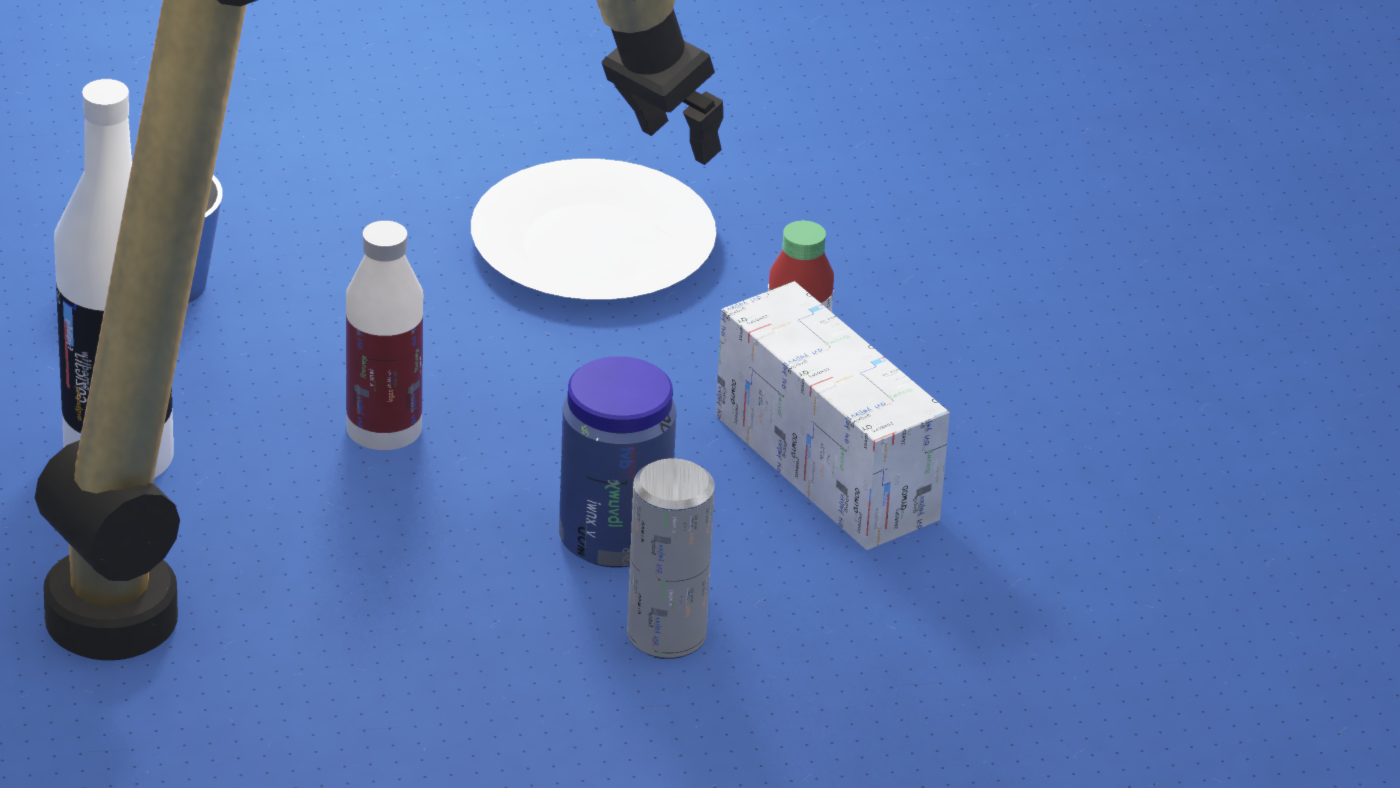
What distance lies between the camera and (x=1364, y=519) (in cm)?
341.2

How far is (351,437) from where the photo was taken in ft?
11.275

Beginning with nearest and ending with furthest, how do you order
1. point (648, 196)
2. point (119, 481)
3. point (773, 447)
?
1. point (119, 481)
2. point (773, 447)
3. point (648, 196)

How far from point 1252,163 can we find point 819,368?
0.547 meters

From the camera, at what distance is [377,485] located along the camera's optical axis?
3396 millimetres

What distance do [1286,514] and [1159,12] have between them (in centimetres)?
65.1

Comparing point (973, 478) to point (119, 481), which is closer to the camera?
point (119, 481)

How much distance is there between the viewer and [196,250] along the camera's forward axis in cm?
310.8

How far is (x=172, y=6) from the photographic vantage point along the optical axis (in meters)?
3.013

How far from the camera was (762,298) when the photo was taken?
3.430 metres

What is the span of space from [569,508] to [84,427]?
348 mm

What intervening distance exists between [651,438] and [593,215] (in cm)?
42.8

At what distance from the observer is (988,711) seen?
10.595ft

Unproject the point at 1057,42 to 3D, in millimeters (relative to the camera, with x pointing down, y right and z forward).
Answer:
(-279, 284, 3890)

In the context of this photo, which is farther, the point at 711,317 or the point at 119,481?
the point at 711,317

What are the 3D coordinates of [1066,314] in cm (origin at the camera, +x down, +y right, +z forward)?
(-5.8, 26.9, 359.3)

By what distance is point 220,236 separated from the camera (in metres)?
3.628
